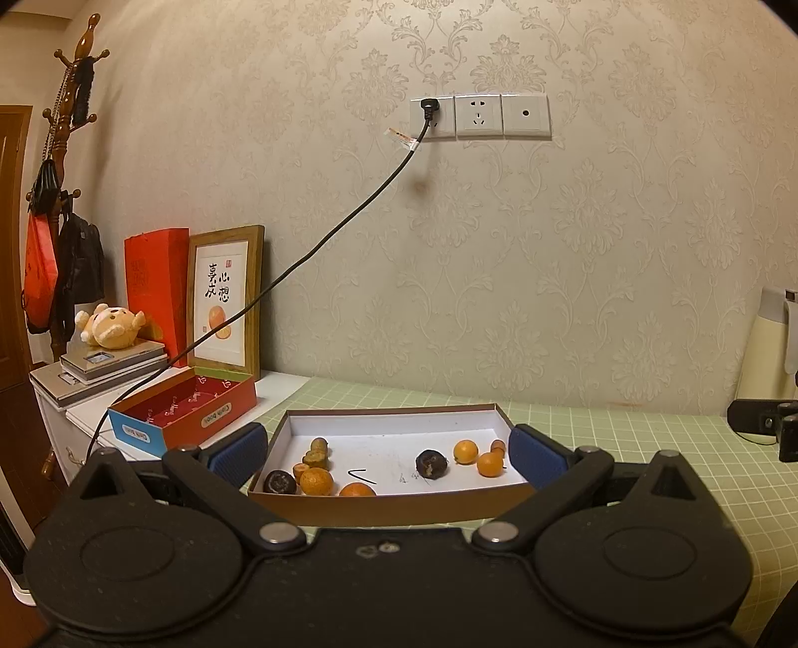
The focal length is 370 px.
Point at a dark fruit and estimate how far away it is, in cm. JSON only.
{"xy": [430, 464], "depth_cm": 44.3}
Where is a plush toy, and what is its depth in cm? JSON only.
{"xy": [109, 327], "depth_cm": 76.3}
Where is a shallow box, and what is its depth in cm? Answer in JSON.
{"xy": [378, 446], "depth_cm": 52.8}
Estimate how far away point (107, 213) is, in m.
1.05
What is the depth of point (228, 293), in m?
0.80
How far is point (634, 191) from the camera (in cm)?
51.1
